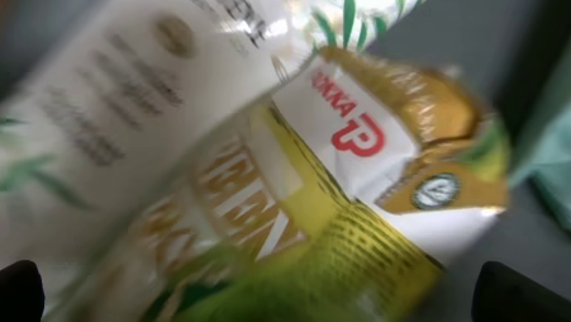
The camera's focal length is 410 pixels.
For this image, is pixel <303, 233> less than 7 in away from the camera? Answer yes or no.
Yes.
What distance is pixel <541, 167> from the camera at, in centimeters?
11.4 cm.
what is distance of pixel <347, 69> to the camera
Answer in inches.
3.7 in.
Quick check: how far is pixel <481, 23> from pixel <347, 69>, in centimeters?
5.5 cm.
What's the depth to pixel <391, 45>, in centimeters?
12.4 cm.
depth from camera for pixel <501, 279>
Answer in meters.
0.085 m.
